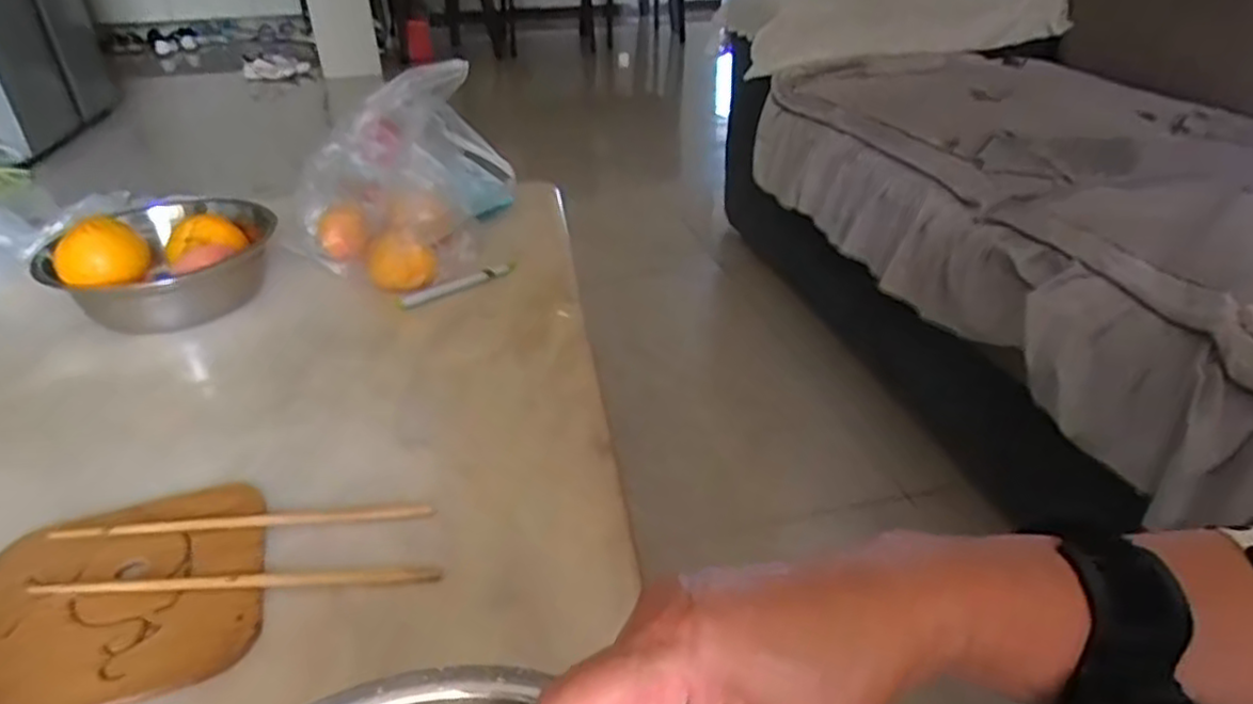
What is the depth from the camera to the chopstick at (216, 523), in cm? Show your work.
Opposite edges: (48, 532), (435, 510)
Actual size parallel to the image plane ≈ 25.7 cm
Apparent size = √((435 − 48)² + (532 − 510)²) = 388 px
Focal length ≈ 740 px
Depth = focal length × actual size / apparent size = 740 × 25.7 / 388 = 49.0 cm
